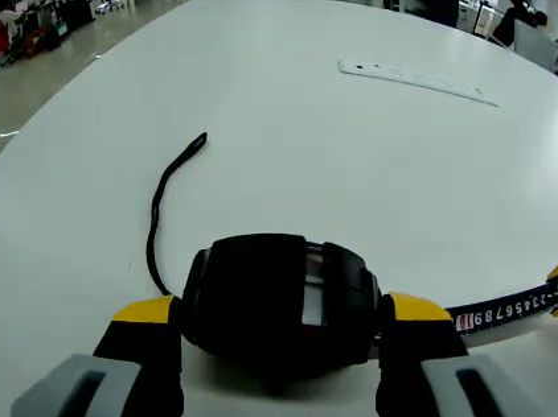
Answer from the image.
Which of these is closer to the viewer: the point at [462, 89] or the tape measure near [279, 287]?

the tape measure near [279, 287]

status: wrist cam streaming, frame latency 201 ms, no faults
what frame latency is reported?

201 ms

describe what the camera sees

A gripper with black and yellow fingertips is holding a black tape measure with its tape partly pulled out, over a white table with a thin white strip farther back.

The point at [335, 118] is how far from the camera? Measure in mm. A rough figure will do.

281 millimeters

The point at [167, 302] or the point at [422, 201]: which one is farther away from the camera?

the point at [422, 201]

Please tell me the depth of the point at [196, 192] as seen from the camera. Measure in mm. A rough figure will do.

213 millimeters

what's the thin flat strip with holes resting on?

It's lying on the white tabletop.

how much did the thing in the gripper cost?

Can't tell its price from a photo.

